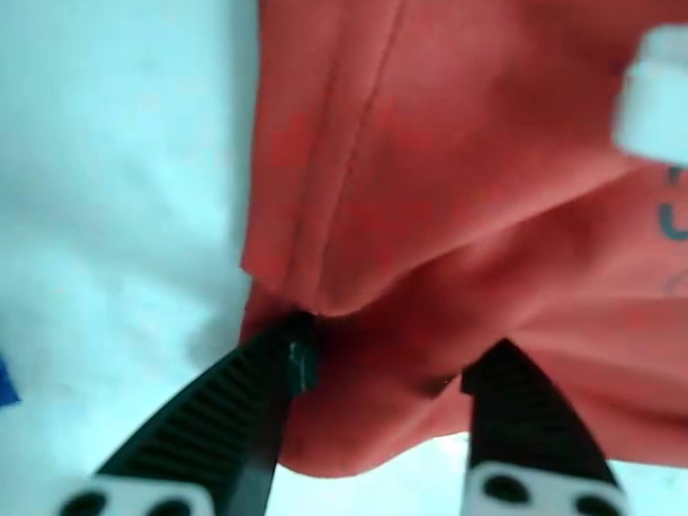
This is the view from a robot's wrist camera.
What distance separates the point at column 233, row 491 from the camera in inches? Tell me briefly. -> 3.2 inches.
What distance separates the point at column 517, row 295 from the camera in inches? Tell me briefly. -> 4.3 inches.
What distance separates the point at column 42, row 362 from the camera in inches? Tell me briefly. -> 5.2 inches.
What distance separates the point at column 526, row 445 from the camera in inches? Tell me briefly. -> 3.4 inches.
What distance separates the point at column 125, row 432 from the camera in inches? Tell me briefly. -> 6.0 inches.
